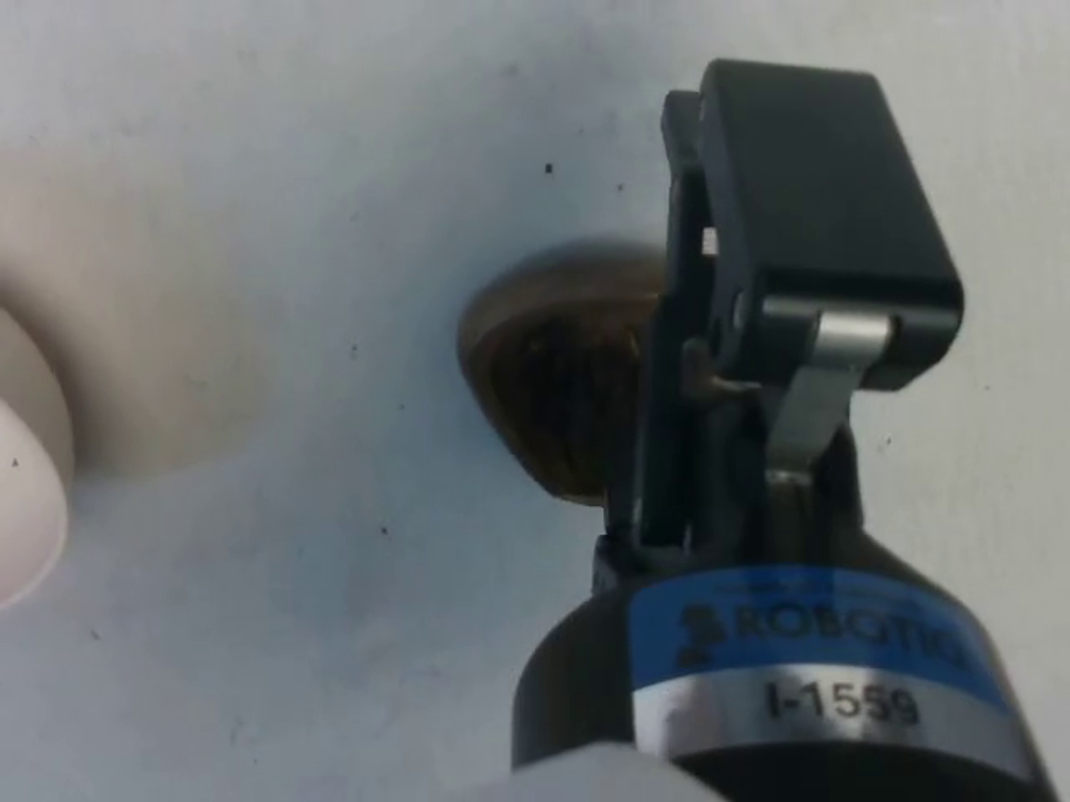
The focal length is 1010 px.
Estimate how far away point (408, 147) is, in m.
0.268
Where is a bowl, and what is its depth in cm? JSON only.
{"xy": [30, 485], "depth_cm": 31.8}
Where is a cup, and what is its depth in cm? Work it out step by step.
Location: (552, 376)
Edges: (526, 470), (573, 246)
Apparent size = √((573 - 526)² + (470 - 246)²) = 229 px
Actual size ≈ 7.2 cm
Depth = focal length · actual size / apparent size = 1010 · 7.2 / 229 = 31.8 cm
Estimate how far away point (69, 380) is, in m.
0.313
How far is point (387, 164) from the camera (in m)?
0.271
